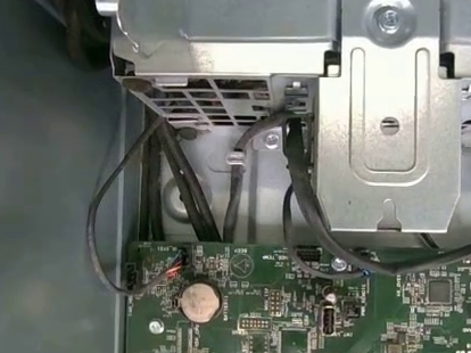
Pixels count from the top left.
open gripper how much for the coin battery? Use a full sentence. The coin battery is roughly 2.2cm across.
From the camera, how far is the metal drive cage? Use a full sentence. The metal drive cage lies at roughly 15.2cm from the camera.
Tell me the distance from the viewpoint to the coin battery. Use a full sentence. The z-distance from the camera to the coin battery is 22.9cm.
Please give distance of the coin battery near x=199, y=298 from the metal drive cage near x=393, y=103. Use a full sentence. The metal drive cage lies at a distance from the coin battery of about 13.6cm.
